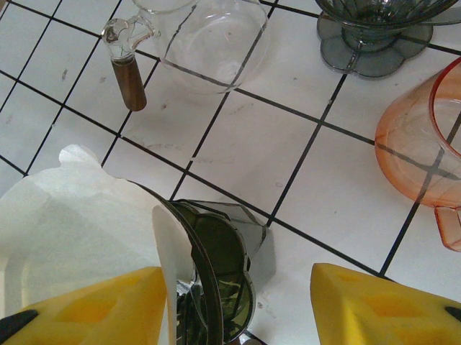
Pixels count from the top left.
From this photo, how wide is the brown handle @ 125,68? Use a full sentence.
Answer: A grasp on the brown handle @ 125,68 requires a jaw opening of about 0.8 inches.
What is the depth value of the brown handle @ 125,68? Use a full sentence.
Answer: From the lens, the brown handle @ 125,68 is about 9.4 inches away.
